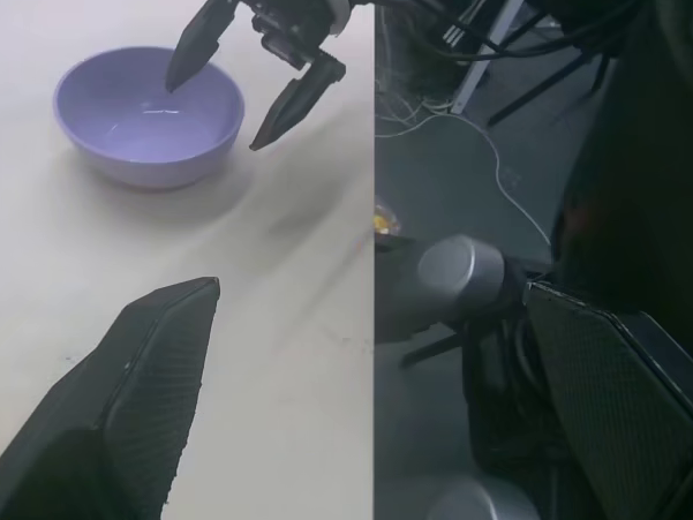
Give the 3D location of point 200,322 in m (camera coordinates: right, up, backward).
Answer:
(-0.028, -0.012, -0.087)

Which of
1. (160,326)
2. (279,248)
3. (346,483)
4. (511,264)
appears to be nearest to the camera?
(160,326)

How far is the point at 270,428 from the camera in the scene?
0.892ft

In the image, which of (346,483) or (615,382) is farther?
(346,483)

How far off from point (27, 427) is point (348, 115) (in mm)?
418

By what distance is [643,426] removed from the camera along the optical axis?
2.58 inches

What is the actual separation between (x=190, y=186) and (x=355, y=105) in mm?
186

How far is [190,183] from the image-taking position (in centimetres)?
35.3

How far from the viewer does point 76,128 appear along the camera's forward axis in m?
0.334

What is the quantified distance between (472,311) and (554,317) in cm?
40.0

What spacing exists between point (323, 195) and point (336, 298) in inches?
3.78

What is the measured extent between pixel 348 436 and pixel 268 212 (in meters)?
0.178

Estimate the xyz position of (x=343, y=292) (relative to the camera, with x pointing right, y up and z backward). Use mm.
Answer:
(-3, -24, -333)

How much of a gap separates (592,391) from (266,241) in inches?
11.38

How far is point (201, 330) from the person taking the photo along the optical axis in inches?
3.48

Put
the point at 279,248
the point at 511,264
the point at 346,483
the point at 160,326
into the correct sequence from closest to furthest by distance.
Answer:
the point at 160,326 → the point at 346,483 → the point at 279,248 → the point at 511,264

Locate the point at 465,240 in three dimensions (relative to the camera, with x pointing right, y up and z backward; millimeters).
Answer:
(125, 21, -484)

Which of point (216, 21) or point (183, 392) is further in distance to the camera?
point (216, 21)

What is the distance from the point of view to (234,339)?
0.298m

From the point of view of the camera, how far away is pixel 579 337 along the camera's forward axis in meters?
0.081

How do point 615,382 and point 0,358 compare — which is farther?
point 0,358

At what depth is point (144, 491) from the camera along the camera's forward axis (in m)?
0.065

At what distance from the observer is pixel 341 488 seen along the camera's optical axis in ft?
0.854
